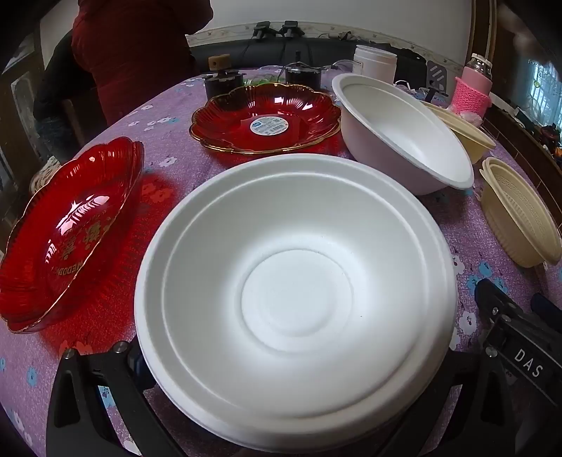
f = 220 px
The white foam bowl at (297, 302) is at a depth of 108 mm.
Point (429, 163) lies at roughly 179 mm from the camera.
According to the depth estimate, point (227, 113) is 228 mm from the camera.
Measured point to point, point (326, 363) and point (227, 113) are 266 mm apart.
